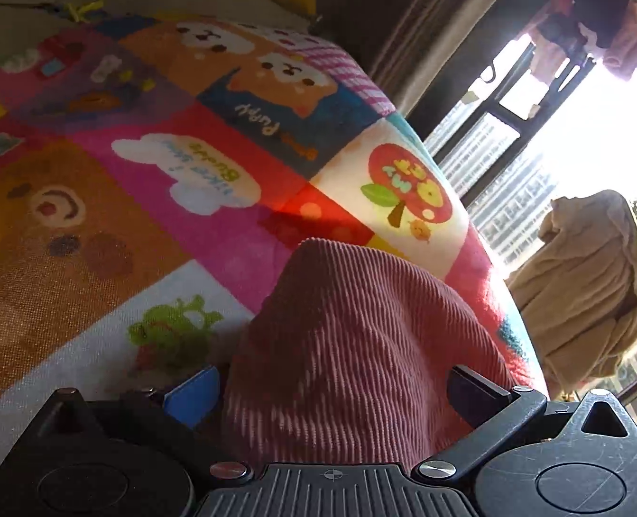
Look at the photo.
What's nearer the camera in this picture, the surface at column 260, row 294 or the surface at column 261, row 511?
the surface at column 261, row 511

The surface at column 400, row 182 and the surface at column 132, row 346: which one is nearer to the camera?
the surface at column 132, row 346

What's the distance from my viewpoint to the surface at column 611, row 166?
approximately 70in

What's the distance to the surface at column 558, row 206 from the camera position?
approximately 35in

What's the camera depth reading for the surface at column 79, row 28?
approximately 16in

